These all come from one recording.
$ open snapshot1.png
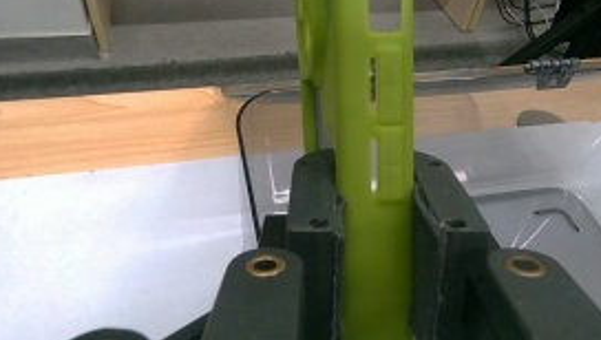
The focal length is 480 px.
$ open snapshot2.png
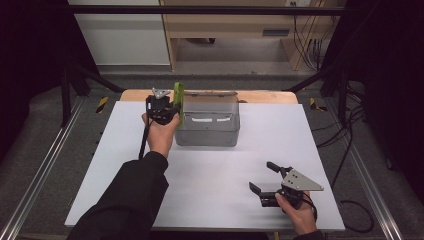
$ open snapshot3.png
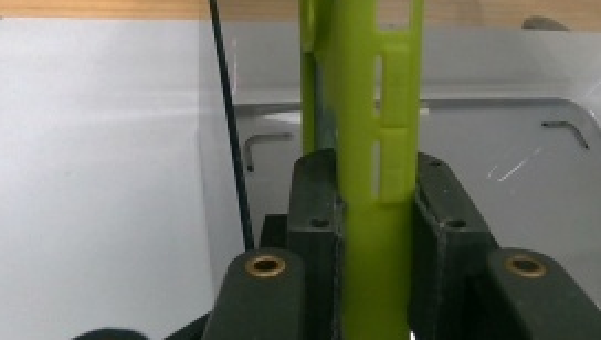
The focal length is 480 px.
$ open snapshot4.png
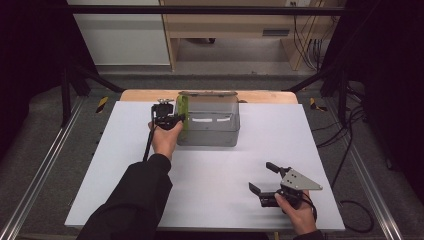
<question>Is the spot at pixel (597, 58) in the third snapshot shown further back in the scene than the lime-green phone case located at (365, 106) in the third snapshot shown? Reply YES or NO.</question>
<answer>YES.</answer>
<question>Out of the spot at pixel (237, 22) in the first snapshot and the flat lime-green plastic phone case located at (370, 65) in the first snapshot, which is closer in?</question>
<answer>The flat lime-green plastic phone case located at (370, 65) in the first snapshot.</answer>
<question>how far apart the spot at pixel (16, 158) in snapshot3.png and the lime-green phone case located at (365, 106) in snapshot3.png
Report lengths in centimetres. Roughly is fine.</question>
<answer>16 centimeters.</answer>
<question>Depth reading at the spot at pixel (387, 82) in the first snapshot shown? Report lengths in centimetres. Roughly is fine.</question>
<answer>9 centimeters.</answer>
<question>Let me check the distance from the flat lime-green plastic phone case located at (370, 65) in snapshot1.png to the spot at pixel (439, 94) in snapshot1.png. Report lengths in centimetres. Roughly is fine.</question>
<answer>16 centimeters.</answer>
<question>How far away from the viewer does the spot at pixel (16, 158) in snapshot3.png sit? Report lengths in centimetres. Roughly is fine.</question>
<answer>19 centimeters.</answer>
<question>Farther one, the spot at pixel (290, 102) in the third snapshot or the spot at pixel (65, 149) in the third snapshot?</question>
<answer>The spot at pixel (290, 102) in the third snapshot.</answer>
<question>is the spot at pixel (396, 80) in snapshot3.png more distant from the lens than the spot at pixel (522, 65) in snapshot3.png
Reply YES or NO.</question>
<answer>NO.</answer>
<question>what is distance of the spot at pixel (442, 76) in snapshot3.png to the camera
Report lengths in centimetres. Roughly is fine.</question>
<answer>26 centimeters.</answer>
